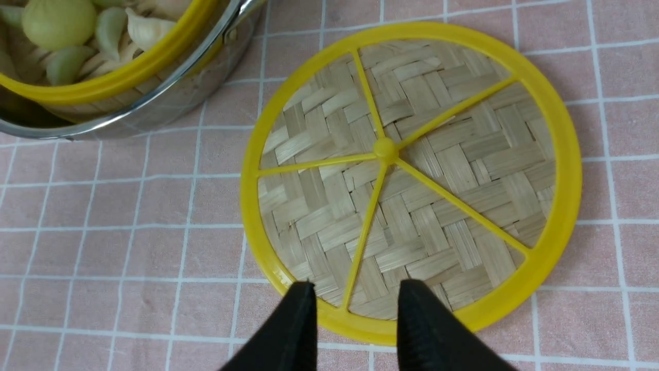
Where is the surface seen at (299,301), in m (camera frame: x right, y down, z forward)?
(-0.009, 0.023, 0.101)

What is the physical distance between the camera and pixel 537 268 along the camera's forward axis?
0.860 ft

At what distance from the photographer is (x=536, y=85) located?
29.8 cm

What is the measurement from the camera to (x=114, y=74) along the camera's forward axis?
34.0 cm

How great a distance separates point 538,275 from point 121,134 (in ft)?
1.02

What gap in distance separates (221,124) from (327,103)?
0.10 metres

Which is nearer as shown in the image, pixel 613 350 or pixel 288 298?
pixel 288 298

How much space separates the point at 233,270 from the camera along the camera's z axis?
1.131 ft

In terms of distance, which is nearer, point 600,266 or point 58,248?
point 600,266

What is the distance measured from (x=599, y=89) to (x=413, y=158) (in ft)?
0.42

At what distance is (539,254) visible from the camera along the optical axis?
0.866 feet

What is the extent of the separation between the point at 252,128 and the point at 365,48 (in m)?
0.11

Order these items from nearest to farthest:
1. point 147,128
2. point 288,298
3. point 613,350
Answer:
point 288,298
point 613,350
point 147,128

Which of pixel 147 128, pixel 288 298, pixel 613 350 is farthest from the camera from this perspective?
pixel 147 128

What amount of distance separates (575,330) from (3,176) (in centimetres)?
49.1

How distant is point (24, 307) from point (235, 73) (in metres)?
0.26

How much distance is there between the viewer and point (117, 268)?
38.2 cm

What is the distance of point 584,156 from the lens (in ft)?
0.95

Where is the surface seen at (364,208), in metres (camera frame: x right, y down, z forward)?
(0.016, 0.009, 0.293)

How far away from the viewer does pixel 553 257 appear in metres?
0.26

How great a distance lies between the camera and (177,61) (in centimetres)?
34.8

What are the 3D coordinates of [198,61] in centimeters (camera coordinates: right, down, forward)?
(-9.8, -9.3, 32.9)

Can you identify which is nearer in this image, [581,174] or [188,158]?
[581,174]
